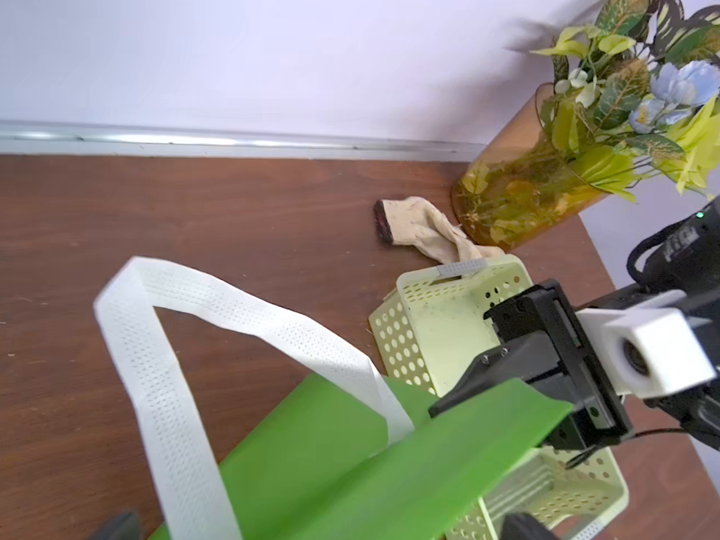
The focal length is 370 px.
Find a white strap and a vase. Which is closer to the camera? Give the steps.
White strap: at (151, 274), depth ≈ 16.4 cm
Vase: at (517, 190), depth ≈ 52.3 cm
Compare the depths: 16.4 < 52.3
Closer to the camera: white strap
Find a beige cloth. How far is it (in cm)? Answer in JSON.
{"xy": [421, 228], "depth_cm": 53.6}
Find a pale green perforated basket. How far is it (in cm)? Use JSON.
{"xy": [432, 331], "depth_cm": 49.9}
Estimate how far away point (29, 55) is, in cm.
33.7
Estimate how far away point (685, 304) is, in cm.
16.8
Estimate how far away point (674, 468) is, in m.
0.599
